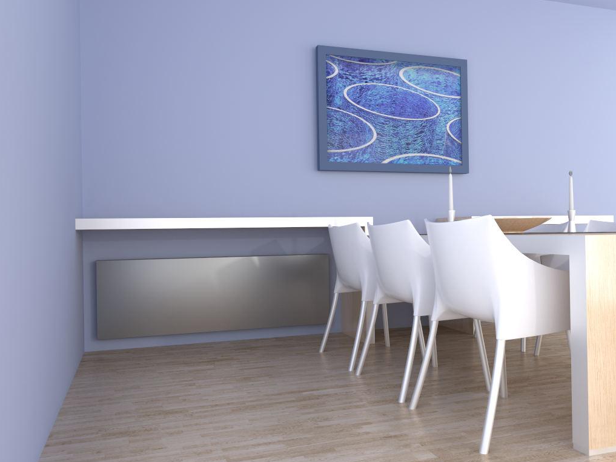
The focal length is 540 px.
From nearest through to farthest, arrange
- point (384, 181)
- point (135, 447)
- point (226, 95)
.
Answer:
point (135, 447)
point (226, 95)
point (384, 181)

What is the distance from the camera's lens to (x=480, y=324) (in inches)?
97.8

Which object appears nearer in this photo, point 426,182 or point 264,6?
point 264,6

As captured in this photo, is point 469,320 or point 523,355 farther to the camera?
point 469,320

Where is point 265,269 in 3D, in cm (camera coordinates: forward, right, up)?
(373, -29, -27)

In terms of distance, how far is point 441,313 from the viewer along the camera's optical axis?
2222mm

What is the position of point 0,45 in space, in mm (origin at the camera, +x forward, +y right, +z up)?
(1340, -768, 462)

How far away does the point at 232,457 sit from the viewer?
1776 millimetres

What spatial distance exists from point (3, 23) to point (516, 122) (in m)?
4.02

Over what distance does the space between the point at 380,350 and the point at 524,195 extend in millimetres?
2066

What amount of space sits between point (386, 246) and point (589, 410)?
3.48 feet

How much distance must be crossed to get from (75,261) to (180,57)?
156 centimetres

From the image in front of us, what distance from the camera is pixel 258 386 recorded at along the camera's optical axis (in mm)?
2608

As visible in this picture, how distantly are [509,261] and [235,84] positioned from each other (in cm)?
252

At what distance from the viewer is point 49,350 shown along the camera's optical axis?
205 cm

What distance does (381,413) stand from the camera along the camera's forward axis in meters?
2.18

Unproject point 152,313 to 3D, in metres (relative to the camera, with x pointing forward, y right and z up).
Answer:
(3.49, -1.01, -0.54)

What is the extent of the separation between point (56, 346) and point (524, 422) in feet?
6.20

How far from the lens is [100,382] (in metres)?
2.72

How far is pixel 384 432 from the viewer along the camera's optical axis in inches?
77.8

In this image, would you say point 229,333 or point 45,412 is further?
point 229,333

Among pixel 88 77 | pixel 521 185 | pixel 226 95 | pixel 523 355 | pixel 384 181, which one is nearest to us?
pixel 523 355

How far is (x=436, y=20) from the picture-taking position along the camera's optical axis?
4.26 metres
